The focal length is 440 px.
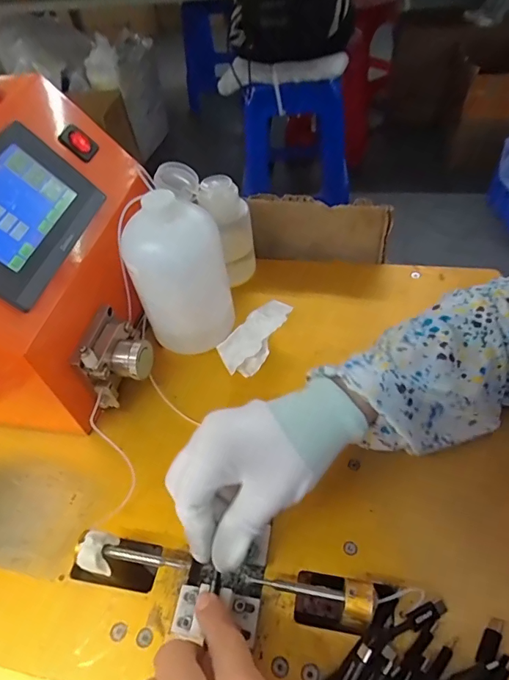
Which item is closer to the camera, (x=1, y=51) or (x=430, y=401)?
(x=430, y=401)

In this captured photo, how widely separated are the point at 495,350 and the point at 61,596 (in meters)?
0.34

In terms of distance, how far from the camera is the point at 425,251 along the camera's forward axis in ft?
5.28

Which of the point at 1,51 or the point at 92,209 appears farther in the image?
the point at 1,51

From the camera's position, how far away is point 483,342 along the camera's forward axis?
300mm

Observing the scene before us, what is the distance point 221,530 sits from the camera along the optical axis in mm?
257

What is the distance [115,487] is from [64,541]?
0.160 ft

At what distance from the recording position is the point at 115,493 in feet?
1.10

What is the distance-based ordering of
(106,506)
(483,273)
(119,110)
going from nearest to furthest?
(106,506) < (483,273) < (119,110)

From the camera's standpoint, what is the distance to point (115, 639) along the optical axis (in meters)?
0.27

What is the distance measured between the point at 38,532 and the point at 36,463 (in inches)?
2.21

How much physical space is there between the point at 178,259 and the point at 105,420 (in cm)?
15.2

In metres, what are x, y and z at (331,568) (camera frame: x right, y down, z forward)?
(0.051, 0.150, 0.289)

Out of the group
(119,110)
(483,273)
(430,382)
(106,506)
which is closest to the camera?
(430,382)

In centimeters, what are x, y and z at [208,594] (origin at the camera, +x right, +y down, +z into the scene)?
(-2.7, 14.7, 25.4)

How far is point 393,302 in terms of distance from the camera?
0.44m

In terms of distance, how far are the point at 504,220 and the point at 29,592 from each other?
1633mm

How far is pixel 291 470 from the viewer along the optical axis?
0.25 m

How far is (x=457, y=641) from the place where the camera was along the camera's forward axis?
25.6 cm

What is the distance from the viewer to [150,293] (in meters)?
0.36

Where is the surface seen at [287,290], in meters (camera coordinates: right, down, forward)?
(0.034, -0.051, 0.453)

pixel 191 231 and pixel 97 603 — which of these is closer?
pixel 97 603

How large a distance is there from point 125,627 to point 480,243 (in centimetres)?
159.9
